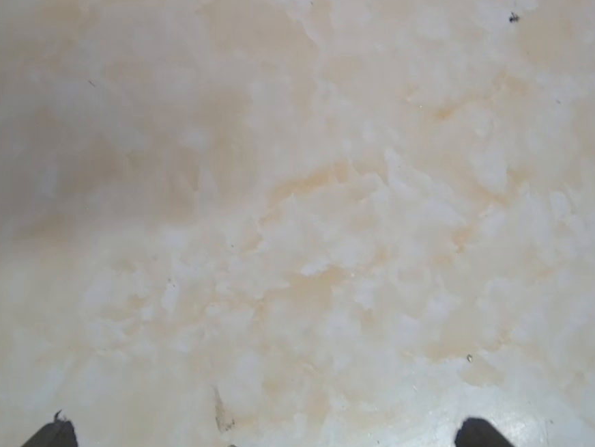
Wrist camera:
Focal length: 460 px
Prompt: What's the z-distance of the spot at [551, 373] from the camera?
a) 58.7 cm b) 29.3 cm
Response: b) 29.3 cm

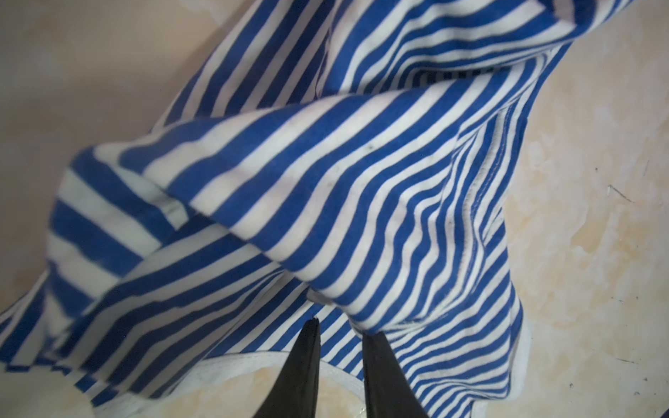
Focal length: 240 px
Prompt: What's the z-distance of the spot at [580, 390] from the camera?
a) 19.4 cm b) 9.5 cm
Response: a) 19.4 cm

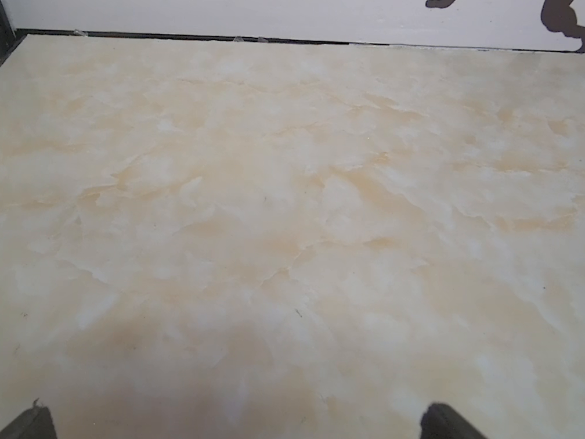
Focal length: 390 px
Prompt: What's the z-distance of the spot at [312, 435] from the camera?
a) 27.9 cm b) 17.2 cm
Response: b) 17.2 cm

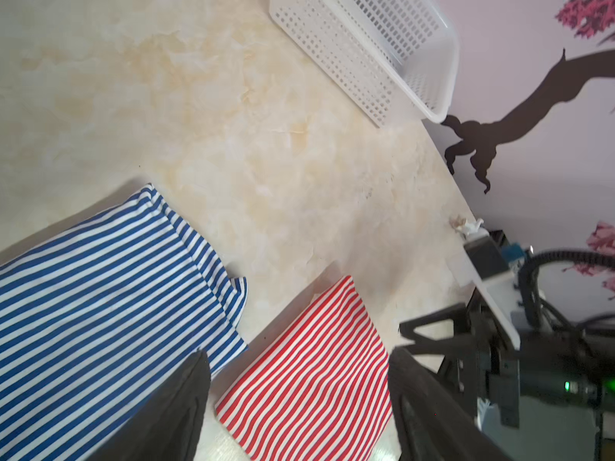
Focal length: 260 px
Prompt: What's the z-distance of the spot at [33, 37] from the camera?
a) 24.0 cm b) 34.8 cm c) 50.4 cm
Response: a) 24.0 cm

